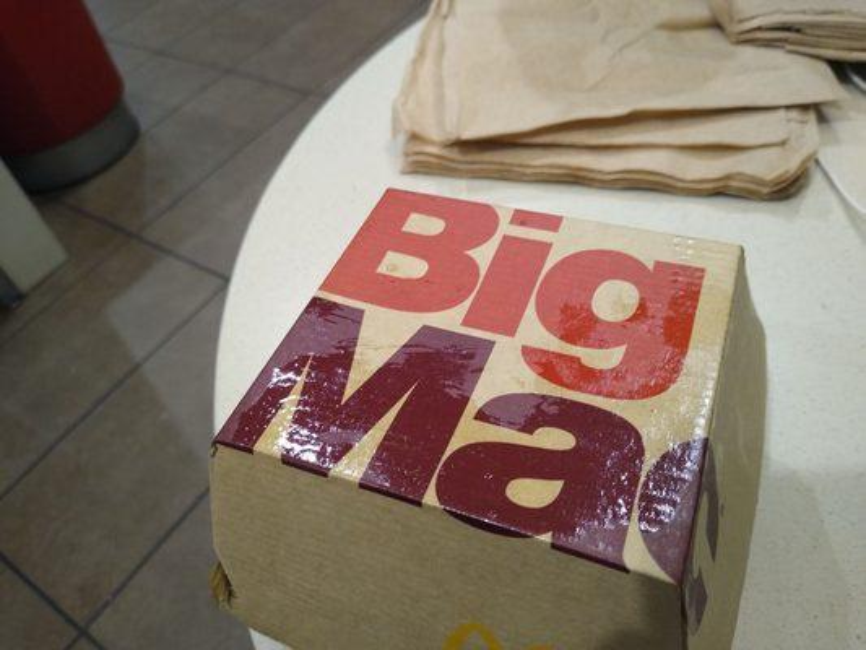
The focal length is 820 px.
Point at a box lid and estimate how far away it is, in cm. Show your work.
Position in the image: (507, 376)
Edges: (273, 356), (712, 395)
Apparent size = √((712 − 273)² + (395 − 356)²) = 441 px
Actual size ≈ 10.3 cm
Depth = focal length × actual size / apparent size = 820 × 10.3 / 441 = 19.2 cm
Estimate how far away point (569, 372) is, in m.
0.191
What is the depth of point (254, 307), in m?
0.270
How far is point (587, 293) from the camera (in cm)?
20.5
